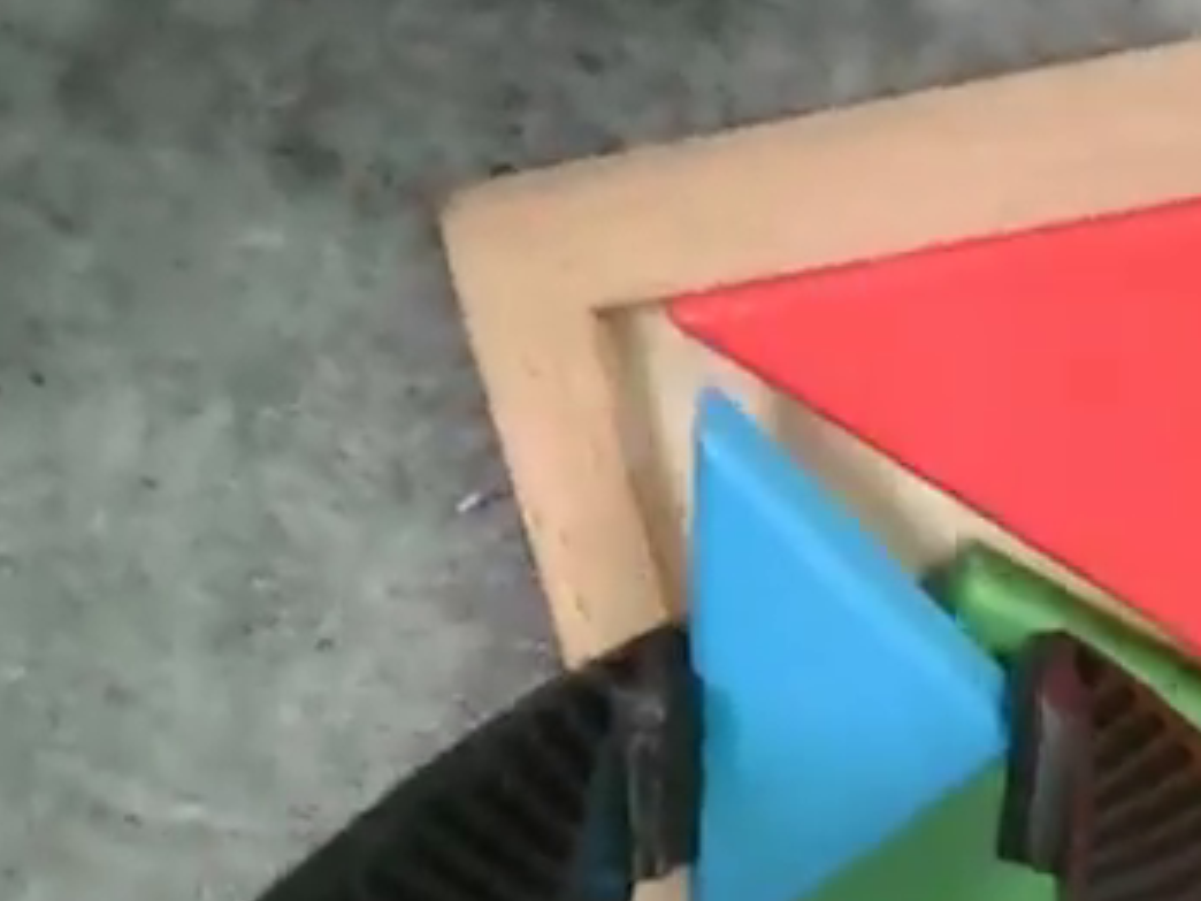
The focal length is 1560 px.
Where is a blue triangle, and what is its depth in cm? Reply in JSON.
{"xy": [854, 705], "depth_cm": 11.5}
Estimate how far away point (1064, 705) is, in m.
0.108
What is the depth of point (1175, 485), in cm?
12.0
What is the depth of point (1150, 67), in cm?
11.0
